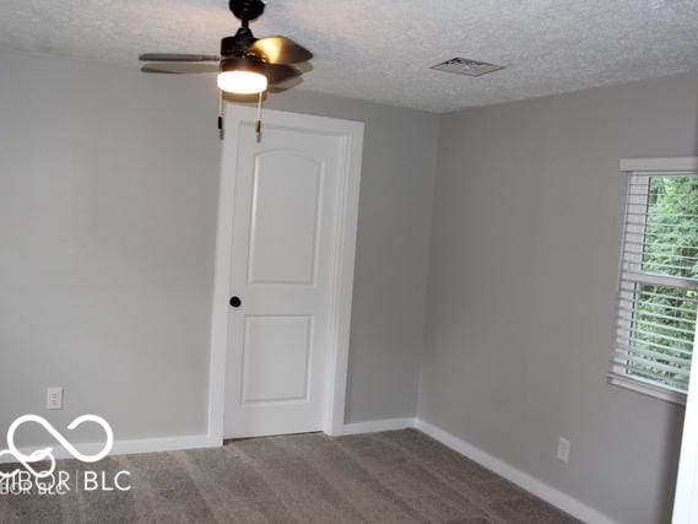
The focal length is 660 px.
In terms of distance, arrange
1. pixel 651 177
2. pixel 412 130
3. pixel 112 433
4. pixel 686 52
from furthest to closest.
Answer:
1. pixel 412 130
2. pixel 112 433
3. pixel 651 177
4. pixel 686 52

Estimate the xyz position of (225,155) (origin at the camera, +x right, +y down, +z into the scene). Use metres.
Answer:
(-0.76, -0.66, 4.04)

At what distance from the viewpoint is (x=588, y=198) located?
3587 millimetres

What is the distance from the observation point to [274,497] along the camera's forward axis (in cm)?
350

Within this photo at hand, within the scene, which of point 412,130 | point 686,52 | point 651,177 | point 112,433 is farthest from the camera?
point 412,130

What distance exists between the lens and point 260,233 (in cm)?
428

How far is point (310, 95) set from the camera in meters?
4.27

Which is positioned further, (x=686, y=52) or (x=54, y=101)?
(x=54, y=101)

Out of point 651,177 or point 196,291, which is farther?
point 196,291

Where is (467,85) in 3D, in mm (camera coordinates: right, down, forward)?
(670, -995, 3719)

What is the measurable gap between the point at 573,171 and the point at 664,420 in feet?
4.57

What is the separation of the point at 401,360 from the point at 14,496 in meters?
2.60

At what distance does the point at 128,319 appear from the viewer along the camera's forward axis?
390 cm

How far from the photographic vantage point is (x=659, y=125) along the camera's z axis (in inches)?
127

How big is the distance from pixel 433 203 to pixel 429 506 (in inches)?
85.1

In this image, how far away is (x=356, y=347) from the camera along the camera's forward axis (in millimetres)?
4618

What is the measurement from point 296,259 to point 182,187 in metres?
0.91

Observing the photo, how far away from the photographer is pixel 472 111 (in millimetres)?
4476

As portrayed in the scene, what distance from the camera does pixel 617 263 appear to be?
3.40 metres

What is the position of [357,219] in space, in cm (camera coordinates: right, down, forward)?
(6, -29, 452)

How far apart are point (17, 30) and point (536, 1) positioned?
2.33 m

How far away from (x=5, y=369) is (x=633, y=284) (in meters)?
3.40

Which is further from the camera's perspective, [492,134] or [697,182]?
[492,134]
